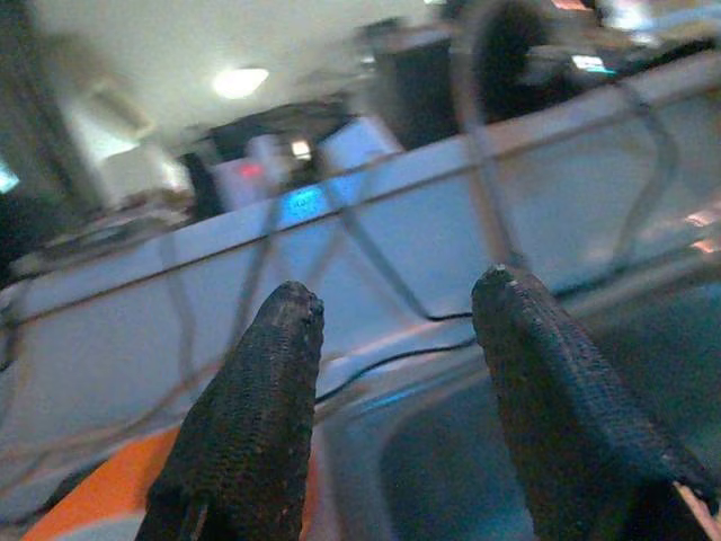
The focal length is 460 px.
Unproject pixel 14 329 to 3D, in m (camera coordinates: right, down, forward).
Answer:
(-0.373, 0.062, 0.476)

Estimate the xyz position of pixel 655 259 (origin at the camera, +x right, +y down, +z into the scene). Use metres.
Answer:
(0.381, -0.016, 0.586)

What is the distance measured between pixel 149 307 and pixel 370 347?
0.838 ft

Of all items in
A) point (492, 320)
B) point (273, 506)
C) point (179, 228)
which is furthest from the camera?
point (179, 228)

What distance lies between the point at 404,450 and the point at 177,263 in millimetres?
306

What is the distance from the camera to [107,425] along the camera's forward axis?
49.8cm

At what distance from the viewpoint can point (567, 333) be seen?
0.07 meters

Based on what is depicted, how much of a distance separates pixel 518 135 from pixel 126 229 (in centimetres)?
43.4

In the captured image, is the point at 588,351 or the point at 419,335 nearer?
the point at 588,351

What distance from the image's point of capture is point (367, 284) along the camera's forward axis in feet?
1.78

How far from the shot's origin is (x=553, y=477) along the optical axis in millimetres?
65

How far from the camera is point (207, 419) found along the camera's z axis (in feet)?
0.21

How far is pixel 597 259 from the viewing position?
1.898 ft

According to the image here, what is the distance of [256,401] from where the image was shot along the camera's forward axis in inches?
2.54

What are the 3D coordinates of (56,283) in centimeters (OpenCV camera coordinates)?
(-32.9, 1.3, 47.9)

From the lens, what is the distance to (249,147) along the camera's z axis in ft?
1.80

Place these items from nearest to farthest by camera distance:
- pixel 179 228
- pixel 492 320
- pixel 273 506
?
pixel 273 506
pixel 492 320
pixel 179 228

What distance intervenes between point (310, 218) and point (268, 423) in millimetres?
460

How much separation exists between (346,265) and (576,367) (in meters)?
0.48

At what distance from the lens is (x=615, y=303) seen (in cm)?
53.3

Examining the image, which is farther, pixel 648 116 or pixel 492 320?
pixel 648 116

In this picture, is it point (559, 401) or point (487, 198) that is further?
point (487, 198)

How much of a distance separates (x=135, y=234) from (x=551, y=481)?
0.48 meters
